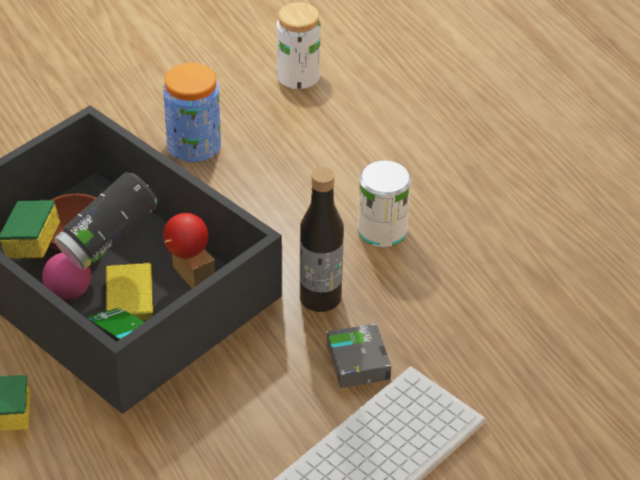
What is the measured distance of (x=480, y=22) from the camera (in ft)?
8.779

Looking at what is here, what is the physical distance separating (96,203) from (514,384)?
2.025 ft

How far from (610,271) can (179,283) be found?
2.036 feet

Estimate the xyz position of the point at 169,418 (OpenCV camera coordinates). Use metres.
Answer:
(-0.197, 0.234, 2.038)

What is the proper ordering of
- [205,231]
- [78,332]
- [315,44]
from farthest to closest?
[315,44] > [205,231] > [78,332]

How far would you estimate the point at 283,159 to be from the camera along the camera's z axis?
7.911ft

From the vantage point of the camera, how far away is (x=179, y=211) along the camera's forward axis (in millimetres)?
2257

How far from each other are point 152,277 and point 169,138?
10.57 inches

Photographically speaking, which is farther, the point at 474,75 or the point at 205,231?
the point at 474,75

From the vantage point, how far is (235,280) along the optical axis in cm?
208.6

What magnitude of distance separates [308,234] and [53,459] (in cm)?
44.6

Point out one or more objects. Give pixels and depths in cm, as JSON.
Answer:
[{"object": "jar", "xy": [192, 112], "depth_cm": 232.7}]

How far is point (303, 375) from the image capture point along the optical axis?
82.48 inches

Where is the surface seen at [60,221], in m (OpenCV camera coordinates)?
(-0.381, -0.027, 2.283)

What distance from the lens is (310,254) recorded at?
6.910 ft

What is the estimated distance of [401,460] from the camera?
197.3 cm

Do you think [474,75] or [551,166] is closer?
[551,166]

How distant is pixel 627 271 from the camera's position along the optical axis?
2246 millimetres
